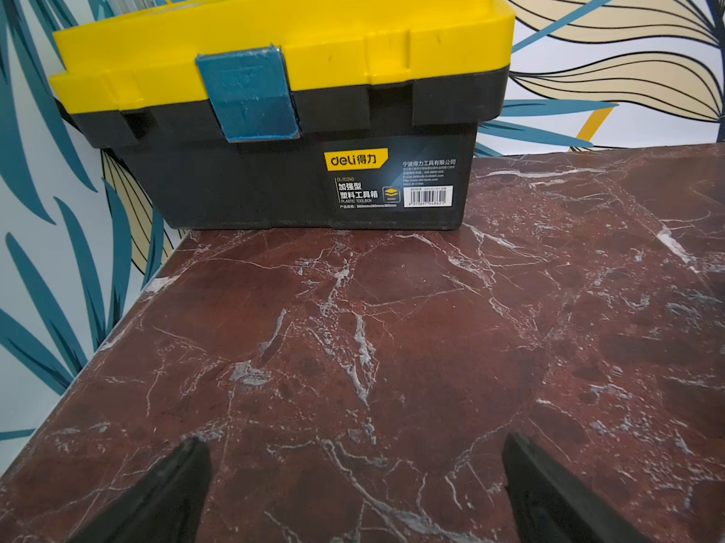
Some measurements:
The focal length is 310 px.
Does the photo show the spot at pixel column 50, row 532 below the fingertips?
yes
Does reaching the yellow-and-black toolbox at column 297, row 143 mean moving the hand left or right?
left
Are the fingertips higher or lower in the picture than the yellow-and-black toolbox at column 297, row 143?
lower
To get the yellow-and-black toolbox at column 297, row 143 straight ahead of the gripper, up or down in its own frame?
up
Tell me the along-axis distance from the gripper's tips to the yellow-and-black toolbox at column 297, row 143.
about 21.3 centimeters
